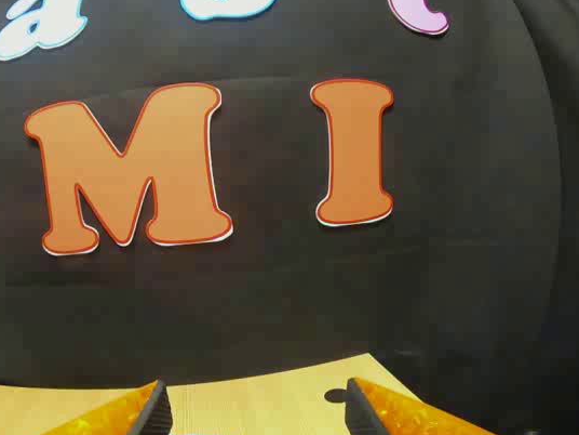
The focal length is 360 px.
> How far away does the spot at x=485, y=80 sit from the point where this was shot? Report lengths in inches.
26 inches.
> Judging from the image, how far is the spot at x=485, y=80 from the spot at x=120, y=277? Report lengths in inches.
36 inches.
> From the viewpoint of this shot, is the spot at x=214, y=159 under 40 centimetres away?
No.
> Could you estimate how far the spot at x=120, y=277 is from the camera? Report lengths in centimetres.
57 centimetres.
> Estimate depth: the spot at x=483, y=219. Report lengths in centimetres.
70 centimetres.
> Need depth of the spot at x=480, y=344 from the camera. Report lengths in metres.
0.69 metres.
